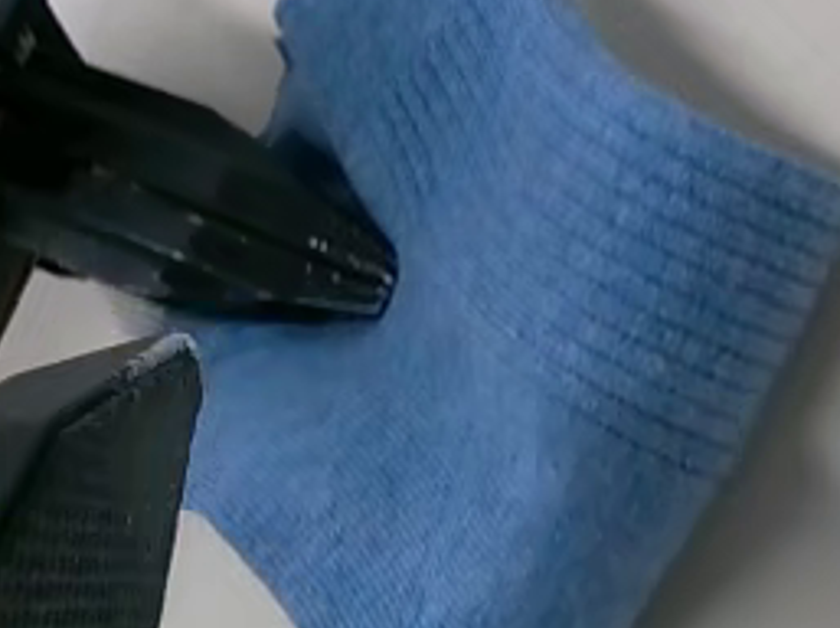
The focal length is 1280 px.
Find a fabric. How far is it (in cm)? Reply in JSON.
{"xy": [469, 479], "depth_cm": 15.7}
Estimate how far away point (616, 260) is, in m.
0.15
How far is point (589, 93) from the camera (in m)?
0.15
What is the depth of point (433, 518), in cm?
16.0
